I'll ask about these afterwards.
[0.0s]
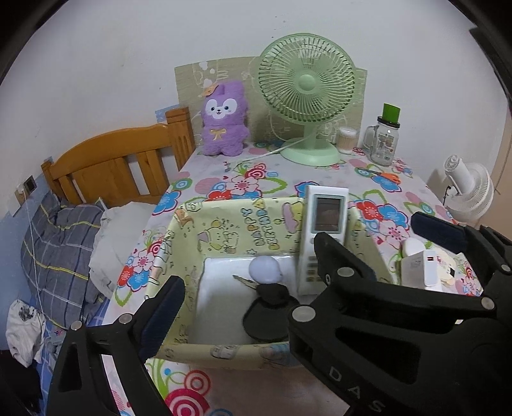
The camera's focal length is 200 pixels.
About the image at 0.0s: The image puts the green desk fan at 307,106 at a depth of 34cm.
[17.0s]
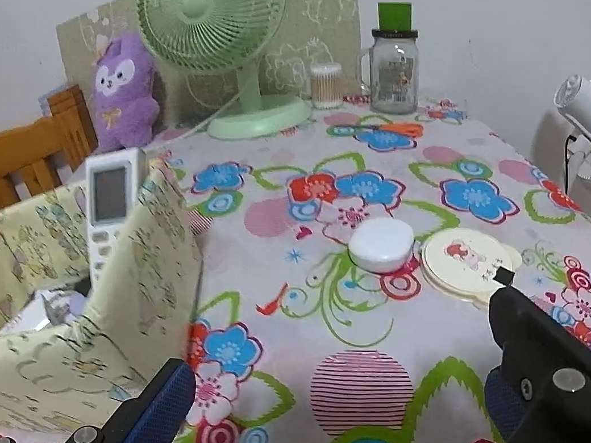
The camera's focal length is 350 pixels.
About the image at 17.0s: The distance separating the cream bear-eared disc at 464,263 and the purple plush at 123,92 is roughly 58cm.
